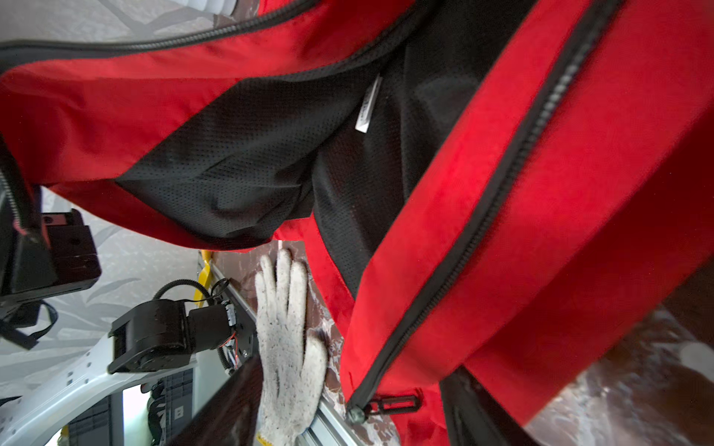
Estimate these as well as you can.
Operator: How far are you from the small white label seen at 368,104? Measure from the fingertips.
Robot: I estimate 15.1 centimetres.
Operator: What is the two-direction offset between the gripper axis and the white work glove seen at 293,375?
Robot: The alignment correction needed for the white work glove seen at 293,375 in the gripper's frame is 5.6 centimetres to the left and 17.2 centimetres down.
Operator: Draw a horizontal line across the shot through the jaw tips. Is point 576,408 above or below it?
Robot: Point 576,408 appears below the jaw tips in the shot.
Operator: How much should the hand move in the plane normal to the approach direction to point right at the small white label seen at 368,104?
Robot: Go 1.6 centimetres to the right and 7.9 centimetres up.
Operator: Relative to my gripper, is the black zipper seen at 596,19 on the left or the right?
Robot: I'd say right.
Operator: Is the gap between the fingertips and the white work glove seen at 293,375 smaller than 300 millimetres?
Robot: Yes.
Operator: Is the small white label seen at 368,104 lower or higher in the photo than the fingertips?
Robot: The small white label seen at 368,104 is higher in the photo.
